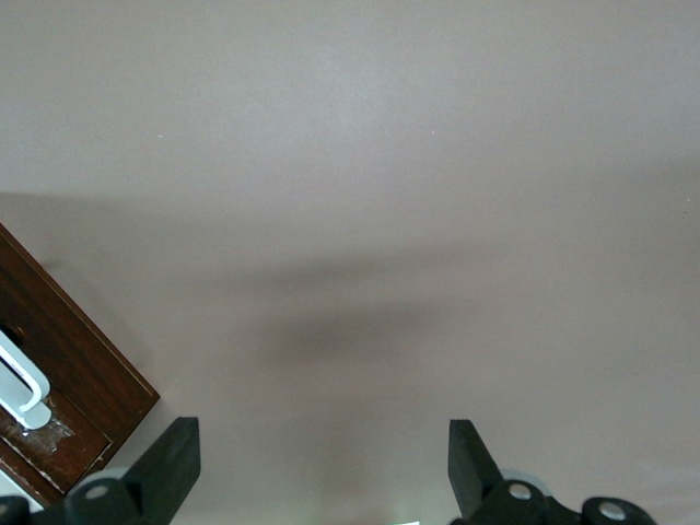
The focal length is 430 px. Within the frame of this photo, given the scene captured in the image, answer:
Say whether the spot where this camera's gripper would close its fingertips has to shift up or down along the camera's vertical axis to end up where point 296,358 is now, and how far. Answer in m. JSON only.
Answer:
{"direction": "down", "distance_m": 0.075}

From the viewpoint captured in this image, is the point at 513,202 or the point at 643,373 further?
the point at 643,373

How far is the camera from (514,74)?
514 mm

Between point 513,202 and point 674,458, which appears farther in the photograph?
point 674,458

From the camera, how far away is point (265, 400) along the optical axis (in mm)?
618

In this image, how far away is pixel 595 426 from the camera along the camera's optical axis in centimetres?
64.5

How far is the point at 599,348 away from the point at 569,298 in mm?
96

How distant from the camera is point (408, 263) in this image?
1.872 feet

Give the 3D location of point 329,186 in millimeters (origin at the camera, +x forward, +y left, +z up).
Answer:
(542, 30, 105)

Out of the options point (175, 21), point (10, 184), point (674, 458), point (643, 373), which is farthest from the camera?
point (674, 458)

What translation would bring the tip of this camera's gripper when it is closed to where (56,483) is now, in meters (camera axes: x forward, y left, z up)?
(0.246, 0.275, -0.156)

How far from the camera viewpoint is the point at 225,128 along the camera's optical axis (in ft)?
1.708

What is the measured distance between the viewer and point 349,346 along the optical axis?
1.968 ft

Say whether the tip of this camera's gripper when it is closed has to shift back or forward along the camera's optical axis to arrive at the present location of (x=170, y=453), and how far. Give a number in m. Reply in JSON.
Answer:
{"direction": "back", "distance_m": 0.042}

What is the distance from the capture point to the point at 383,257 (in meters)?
0.568

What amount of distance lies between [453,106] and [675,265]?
0.381 m

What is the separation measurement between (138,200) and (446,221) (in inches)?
15.70

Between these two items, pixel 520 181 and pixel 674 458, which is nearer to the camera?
pixel 520 181

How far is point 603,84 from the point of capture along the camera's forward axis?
1.704 ft

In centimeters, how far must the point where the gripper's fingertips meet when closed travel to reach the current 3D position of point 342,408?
48.7

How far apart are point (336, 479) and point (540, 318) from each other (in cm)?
39.3

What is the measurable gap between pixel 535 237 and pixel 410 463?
0.385 metres

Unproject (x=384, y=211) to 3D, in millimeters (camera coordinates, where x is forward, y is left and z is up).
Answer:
(552, -41, 74)

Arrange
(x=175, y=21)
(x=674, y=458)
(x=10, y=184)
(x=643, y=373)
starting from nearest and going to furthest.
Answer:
(x=175, y=21) < (x=10, y=184) < (x=643, y=373) < (x=674, y=458)

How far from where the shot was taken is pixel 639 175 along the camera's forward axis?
1.803 ft

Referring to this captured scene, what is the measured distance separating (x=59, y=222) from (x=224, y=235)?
21.2cm

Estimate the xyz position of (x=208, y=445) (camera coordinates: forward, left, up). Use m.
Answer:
(0.634, 0.217, -0.266)
